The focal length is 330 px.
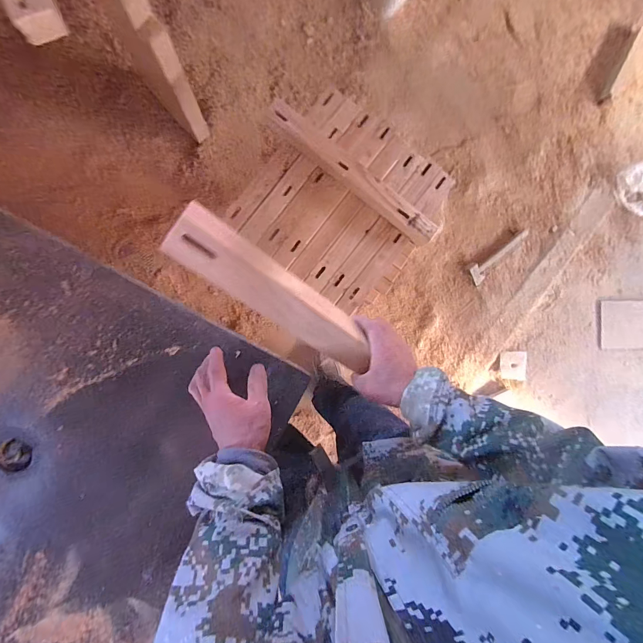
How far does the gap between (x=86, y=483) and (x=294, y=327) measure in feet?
1.412

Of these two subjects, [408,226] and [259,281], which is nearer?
[259,281]

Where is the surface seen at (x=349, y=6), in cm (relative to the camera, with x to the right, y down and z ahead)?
(10.9, -123.5, 130.6)

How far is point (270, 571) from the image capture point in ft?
1.138

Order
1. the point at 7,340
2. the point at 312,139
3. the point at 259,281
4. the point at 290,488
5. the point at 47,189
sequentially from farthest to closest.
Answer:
1. the point at 47,189
2. the point at 312,139
3. the point at 290,488
4. the point at 7,340
5. the point at 259,281

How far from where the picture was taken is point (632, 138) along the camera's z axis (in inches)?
58.68

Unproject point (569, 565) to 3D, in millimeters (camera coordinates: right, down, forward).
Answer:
(157, 155, 211)

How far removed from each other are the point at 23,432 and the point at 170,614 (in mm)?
382

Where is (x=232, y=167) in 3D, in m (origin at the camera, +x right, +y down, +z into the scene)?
(-0.354, -0.614, 1.330)

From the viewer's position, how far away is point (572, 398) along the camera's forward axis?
5.081 ft

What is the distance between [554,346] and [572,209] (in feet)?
2.011

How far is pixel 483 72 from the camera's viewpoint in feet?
4.616

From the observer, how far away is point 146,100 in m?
1.198

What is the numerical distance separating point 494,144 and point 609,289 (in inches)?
33.56

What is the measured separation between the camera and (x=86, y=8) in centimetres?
104.0

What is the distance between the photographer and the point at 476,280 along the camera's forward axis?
4.693 feet

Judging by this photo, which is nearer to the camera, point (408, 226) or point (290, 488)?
point (290, 488)

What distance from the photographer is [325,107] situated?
2.806 ft

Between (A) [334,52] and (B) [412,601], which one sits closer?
(B) [412,601]

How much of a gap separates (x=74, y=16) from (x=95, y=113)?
26.8cm

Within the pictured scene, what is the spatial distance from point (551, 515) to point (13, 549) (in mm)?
737

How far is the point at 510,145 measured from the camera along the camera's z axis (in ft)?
4.673

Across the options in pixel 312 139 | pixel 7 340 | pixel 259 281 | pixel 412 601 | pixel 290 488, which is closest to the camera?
pixel 412 601
